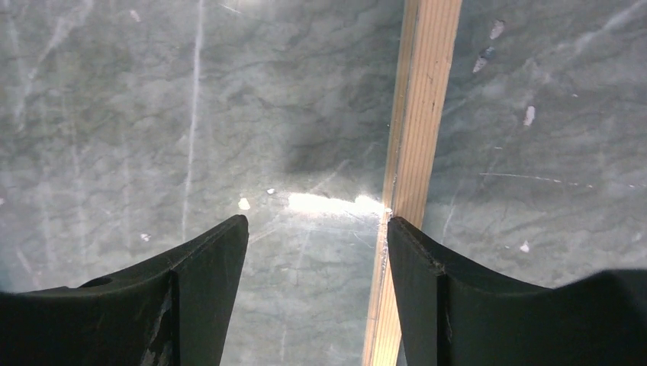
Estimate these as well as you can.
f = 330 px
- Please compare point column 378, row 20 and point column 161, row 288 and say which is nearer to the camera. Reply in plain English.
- That would be point column 161, row 288.
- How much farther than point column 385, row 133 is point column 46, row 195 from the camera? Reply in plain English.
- Just about 5.9 cm.
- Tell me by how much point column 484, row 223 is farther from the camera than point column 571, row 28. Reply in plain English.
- That's about 3.8 cm.
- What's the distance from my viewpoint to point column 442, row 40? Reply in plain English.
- 12.8 cm from the camera.
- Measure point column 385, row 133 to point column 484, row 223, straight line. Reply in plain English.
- Just about 6.8 cm.
